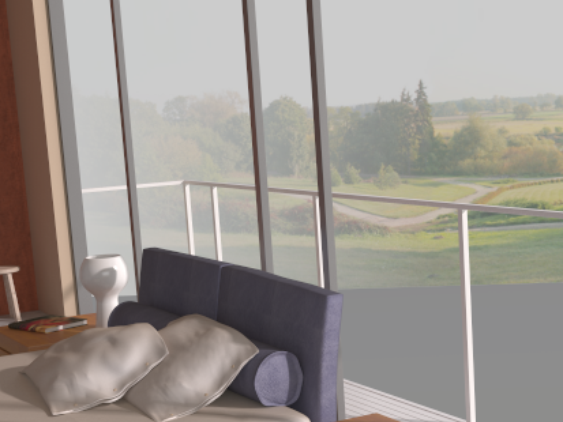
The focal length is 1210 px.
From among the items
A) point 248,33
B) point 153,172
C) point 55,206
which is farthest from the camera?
point 153,172

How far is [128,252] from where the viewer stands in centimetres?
2559

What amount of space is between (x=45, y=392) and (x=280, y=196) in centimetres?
2050

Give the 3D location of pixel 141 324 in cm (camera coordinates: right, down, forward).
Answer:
(-51, 42, 451)

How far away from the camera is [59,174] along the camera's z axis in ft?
25.1

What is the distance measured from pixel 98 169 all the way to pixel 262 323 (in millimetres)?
21529

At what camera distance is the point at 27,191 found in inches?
320

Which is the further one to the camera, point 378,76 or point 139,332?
point 378,76

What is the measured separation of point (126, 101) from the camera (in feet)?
22.3

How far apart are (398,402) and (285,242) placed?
1897 cm

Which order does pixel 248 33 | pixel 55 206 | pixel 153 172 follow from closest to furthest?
pixel 248 33, pixel 55 206, pixel 153 172

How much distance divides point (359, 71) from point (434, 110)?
1.67 meters

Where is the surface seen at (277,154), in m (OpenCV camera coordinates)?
(-0.07, -1.13, 24.68)

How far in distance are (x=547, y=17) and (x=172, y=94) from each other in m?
7.62

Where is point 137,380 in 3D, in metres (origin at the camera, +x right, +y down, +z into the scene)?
(-0.50, 0.59, 4.22)

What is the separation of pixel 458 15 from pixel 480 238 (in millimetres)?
4379

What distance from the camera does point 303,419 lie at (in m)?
3.88

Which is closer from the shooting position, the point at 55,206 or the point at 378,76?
the point at 55,206

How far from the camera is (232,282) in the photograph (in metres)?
4.60

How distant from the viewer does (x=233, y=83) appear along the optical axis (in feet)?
81.1

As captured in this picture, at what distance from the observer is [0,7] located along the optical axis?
317 inches

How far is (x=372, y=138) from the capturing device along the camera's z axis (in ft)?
79.5
